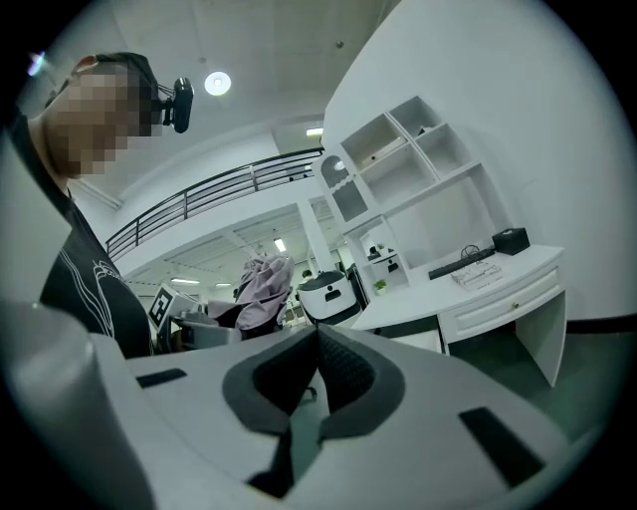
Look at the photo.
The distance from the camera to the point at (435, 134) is 0.7 m.
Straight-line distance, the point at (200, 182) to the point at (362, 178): 3.3 m.
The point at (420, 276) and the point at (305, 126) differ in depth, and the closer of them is the point at (420, 276).
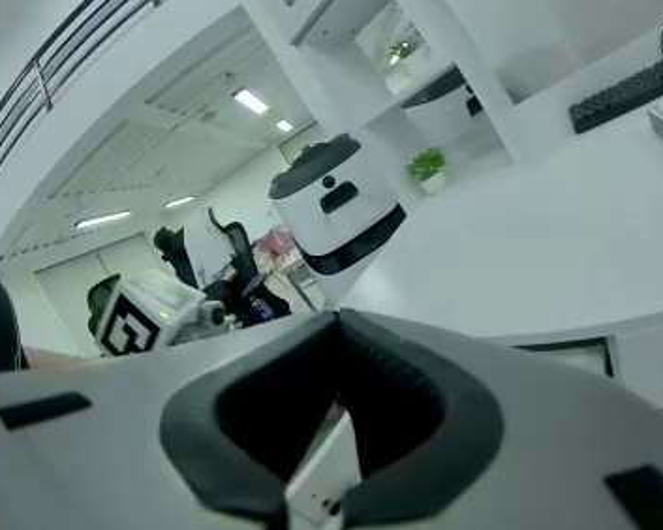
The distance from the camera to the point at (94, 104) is 1.7 m.
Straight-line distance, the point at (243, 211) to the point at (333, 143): 3.2 m.
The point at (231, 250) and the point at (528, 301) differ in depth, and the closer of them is the point at (528, 301).
